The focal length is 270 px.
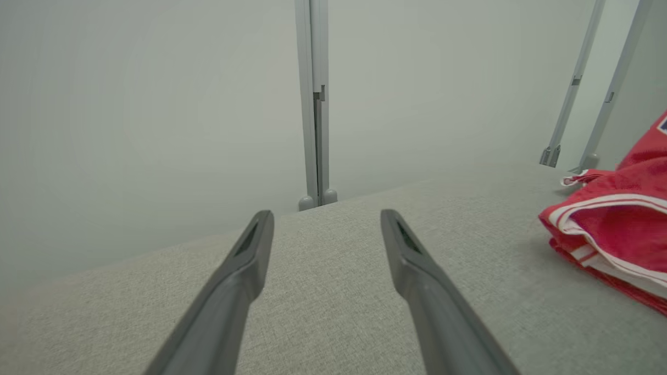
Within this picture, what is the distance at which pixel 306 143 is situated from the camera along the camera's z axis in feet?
2.11

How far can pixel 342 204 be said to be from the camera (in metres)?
0.39

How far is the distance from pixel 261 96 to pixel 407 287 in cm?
55.3

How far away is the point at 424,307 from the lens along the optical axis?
0.221 feet

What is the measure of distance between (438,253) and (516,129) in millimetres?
916

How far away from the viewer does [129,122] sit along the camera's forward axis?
1.548ft

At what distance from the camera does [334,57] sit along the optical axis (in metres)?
0.60

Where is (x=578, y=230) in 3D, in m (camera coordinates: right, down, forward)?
(0.226, 0.040, 0.237)

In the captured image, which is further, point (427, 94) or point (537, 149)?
point (537, 149)

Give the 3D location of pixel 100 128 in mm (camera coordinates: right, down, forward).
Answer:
(-403, -102, 455)

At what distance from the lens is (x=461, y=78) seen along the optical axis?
30.33 inches

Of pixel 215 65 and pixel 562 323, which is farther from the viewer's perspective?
pixel 215 65

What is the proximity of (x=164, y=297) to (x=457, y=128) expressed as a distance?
85.6 centimetres

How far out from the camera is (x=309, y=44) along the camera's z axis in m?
0.57

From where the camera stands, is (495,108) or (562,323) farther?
(495,108)

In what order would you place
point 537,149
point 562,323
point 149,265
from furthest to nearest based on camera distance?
point 537,149, point 149,265, point 562,323

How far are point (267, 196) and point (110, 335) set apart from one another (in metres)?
0.45

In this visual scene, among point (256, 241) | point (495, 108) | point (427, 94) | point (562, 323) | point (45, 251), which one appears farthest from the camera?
point (495, 108)

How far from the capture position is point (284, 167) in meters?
0.64

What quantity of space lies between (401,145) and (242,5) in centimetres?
50.4

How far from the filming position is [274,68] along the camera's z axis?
0.55 meters

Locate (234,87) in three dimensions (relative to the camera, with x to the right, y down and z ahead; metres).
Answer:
(-0.193, -0.196, 0.529)

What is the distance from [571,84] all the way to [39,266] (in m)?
1.62
